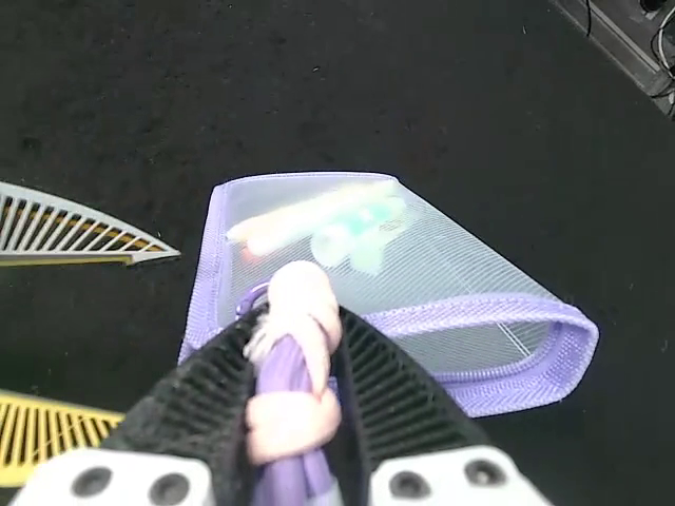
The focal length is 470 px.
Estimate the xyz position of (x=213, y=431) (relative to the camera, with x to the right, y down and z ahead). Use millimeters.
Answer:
(-24, 33, 88)

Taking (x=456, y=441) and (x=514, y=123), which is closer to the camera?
(x=456, y=441)

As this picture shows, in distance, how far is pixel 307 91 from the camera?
331 millimetres

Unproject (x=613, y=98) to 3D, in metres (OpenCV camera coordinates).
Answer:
(0.212, -0.123, 0.380)

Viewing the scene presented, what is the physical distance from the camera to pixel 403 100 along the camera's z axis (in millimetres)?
344

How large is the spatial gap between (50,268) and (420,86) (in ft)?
0.890

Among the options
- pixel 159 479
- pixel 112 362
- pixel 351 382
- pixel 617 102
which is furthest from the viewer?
pixel 617 102

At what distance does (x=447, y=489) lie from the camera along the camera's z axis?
0.074 meters

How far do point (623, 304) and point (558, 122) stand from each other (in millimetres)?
144

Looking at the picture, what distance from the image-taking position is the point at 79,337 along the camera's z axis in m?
0.275

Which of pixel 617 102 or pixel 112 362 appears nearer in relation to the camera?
pixel 112 362

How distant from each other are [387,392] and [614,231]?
0.324 m

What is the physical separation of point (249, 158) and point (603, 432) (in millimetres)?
303

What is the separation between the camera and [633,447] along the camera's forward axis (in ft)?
1.071

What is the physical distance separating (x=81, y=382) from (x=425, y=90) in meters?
0.294

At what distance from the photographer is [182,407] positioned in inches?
3.63

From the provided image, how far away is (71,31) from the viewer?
30.8 centimetres

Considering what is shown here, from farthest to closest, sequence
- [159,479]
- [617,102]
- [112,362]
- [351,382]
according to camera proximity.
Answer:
[617,102], [112,362], [351,382], [159,479]

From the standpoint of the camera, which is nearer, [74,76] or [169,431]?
[169,431]

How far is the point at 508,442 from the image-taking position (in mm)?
310

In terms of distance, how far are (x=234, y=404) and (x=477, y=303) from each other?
95mm

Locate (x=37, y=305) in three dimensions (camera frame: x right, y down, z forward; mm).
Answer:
(-178, 30, 274)

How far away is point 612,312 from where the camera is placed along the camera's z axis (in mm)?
343
